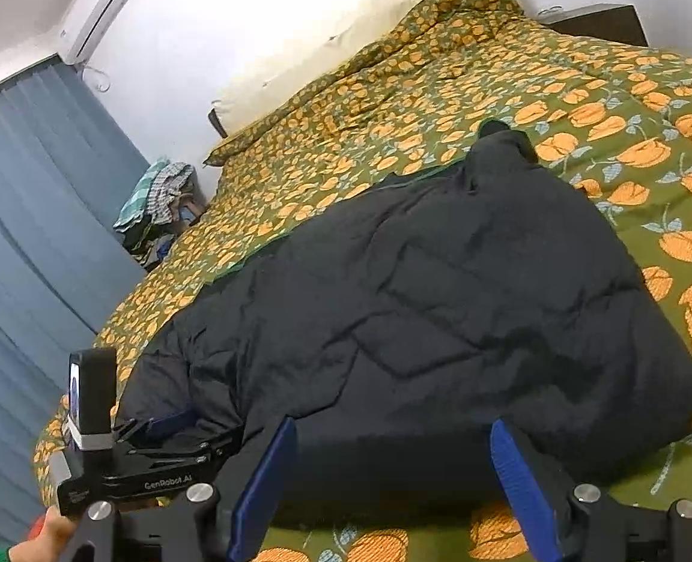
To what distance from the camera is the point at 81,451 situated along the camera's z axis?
0.557 feet

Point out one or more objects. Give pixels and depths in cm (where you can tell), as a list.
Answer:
- cream pillow (370,25): 137.0 cm
- dark nightstand (598,23)
- jacket (430,296): 16.4 cm

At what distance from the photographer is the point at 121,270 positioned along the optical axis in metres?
1.974

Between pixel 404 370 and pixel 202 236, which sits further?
pixel 202 236

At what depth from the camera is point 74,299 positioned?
1698 mm

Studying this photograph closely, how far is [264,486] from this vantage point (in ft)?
0.261

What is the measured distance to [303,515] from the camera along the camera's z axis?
7.02 inches

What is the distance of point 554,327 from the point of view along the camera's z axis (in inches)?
4.93

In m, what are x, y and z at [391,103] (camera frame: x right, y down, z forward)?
(0.130, -0.574, 1.098)

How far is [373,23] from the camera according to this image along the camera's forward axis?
1.360m

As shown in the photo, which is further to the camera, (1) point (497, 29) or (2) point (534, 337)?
(1) point (497, 29)

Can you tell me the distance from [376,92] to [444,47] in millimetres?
327

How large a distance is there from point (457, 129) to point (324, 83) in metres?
1.195

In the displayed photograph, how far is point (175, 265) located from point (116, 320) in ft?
0.998

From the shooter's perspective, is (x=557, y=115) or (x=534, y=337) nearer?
(x=534, y=337)

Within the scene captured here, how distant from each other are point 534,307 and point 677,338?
62 millimetres

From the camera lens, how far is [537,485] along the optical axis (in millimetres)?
67

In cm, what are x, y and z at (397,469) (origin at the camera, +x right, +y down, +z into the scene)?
(2.0, 7.7, 13.8)
